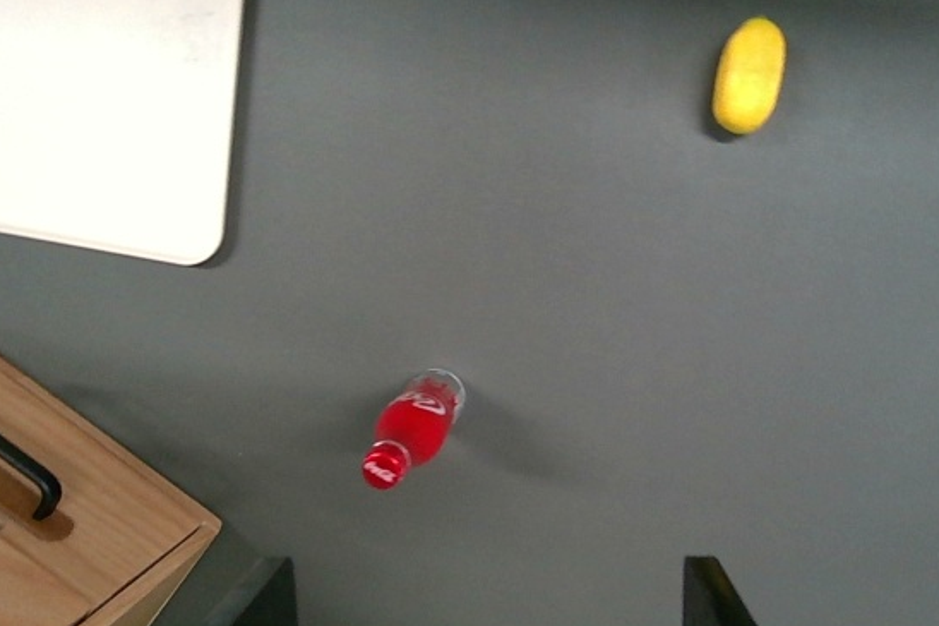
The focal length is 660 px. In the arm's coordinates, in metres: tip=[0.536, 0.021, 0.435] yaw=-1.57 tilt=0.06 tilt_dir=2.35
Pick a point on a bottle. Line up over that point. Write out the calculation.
Bottle: pixel (415, 424)
Going straight down, the gripper lands at: (535, 318)
Error right in the picture ≈ -0.085 m
Error up in the picture ≈ -0.060 m
Picture right, in the arm's axes = (cos(yaw), sin(yaw)) = (cos(-1.57), sin(-1.57)) = (0.001, -1.000)
Picture up, in the arm's axes = (-sin(yaw), cos(yaw)) = (1.000, 0.001)
Move = error right · picture right + error up · picture up = -0.085 · (0.001, -1.000) + (-0.060) · (1.000, 0.001) = (-0.060, 0.085) m
Target = tip + move = (0.536, 0.021) + (-0.060, 0.085) = (0.476, 0.106) m
Length of the move = √((-0.060)² + 0.085²) = 0.104 m
Lined up before the move (within 0.02 m)? 0.104 ≥ 0.02, so no
